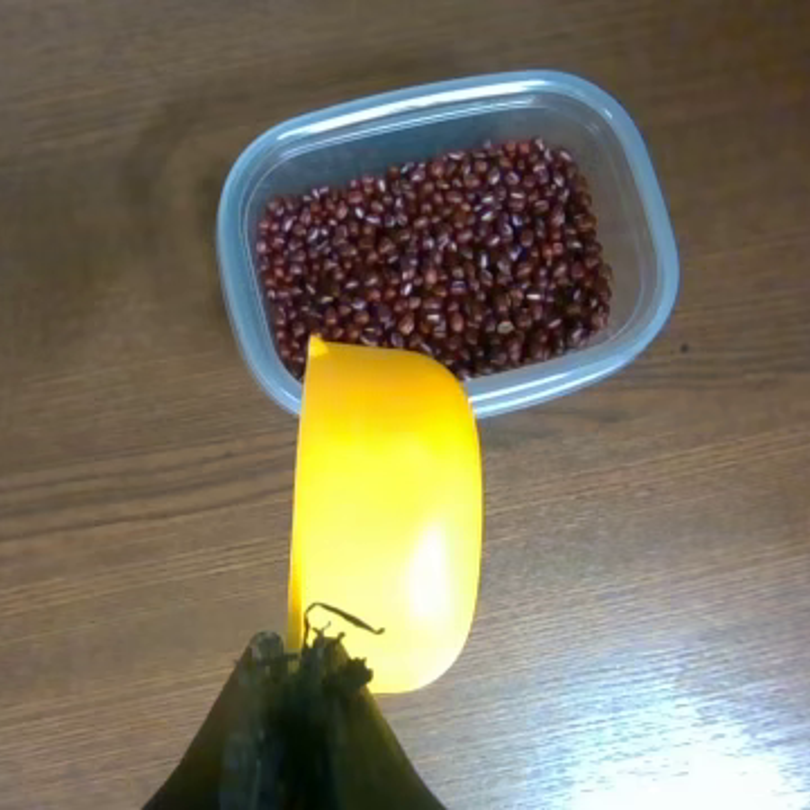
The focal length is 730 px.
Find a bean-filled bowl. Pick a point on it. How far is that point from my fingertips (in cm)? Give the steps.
Where the fingertips would meet: pixel (302, 672), depth ≈ 9.5 cm
Bean-filled bowl: pixel (442, 223), depth ≈ 29.4 cm
Forward = object depth - fingertip depth = 29.4 - 9.5 = 19.9 cm
Right of the fingertips ≈ 5.6 cm
Down from the fingertips ≈ -10.7 cm
Distance = sqrt(forward^2 + right^2 + down^2) = sqrt(19.9^2 + 5.6^2 + (-10.7)^2) = 23.3 cm
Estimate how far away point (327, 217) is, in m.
0.297
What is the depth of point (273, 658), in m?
0.084
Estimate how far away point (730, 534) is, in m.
0.325
